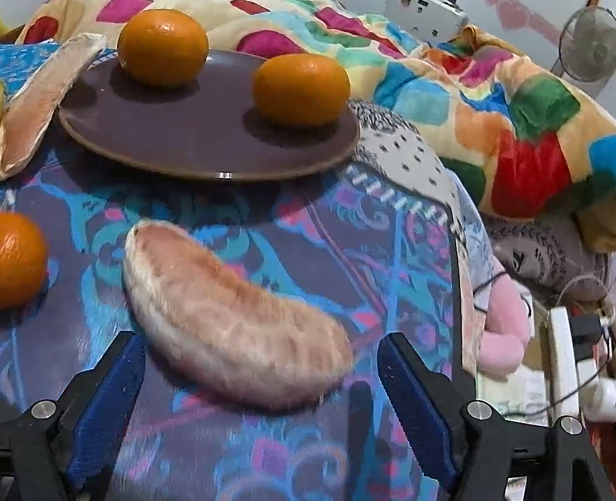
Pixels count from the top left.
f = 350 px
does the camera sit more than 6 cm from the point at (261, 335)

Yes

Tell me the distance between the point at (495, 182) and the point at (526, 336).

About 21.9 cm

The point at (526, 336) is further than the point at (325, 164) by how much?

About 21.3 cm

From where this photo was taken, how far away is the point at (92, 493)?

About 7.3 cm

How far does the point at (478, 50) lie from the point of view of this shot?

About 75.9 cm

Compute the depth of the point at (218, 198) in camera coordinates.

About 17.2 cm

How much distance separates the camera from the point at (495, 182)?

About 46.2 cm

